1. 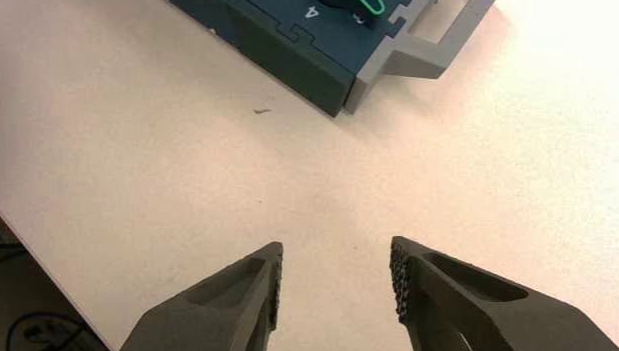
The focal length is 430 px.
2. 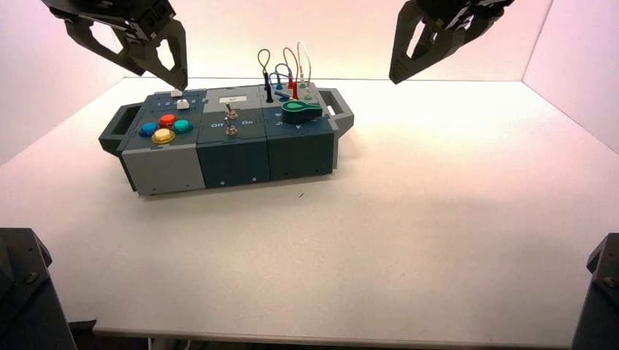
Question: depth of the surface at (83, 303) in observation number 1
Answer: 32.6 cm

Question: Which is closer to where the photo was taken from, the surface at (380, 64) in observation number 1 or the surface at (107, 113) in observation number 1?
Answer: the surface at (380, 64) in observation number 1

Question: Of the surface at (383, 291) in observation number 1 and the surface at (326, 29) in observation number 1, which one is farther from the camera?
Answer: the surface at (383, 291) in observation number 1

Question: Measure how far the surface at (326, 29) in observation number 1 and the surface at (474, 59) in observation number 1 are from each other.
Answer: 15.8 cm

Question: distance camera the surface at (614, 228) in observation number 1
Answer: 34.8 cm

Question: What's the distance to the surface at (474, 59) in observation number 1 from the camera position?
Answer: 36.9 cm

